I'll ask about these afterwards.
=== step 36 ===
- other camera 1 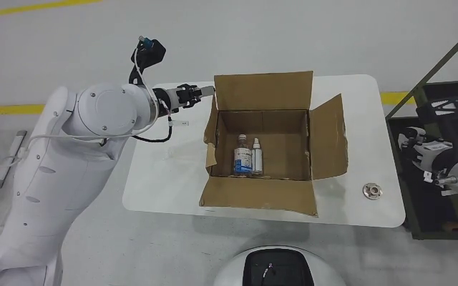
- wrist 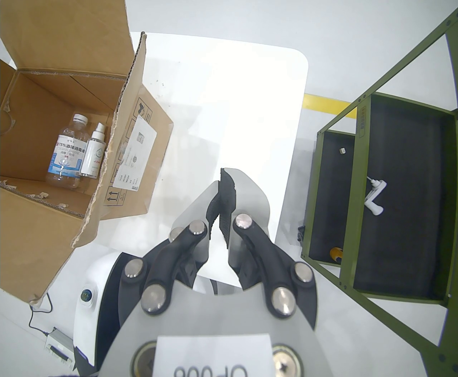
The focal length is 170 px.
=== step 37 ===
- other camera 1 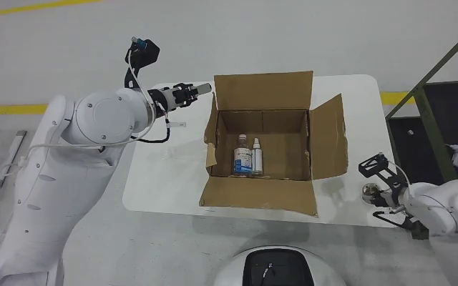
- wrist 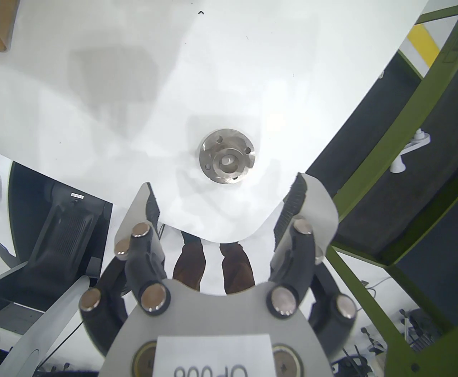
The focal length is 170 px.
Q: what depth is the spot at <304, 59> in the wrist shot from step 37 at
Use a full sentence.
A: The distance between the lens and the spot at <304, 59> in the wrist shot from step 37 is 14.2 cm.
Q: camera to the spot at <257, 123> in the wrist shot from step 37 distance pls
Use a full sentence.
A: The camera sees the spot at <257, 123> in the wrist shot from step 37 at a depth of 16.5 cm.
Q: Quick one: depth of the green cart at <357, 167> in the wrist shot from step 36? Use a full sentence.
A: The green cart at <357, 167> in the wrist shot from step 36 appears at a camera distance of 54.3 cm.
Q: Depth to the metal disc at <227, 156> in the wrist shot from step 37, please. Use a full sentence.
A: The metal disc at <227, 156> in the wrist shot from step 37 is at a depth of 16.5 cm.
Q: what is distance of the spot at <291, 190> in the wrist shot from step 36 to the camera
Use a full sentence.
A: The spot at <291, 190> in the wrist shot from step 36 lies at roughly 99.2 cm from the camera.
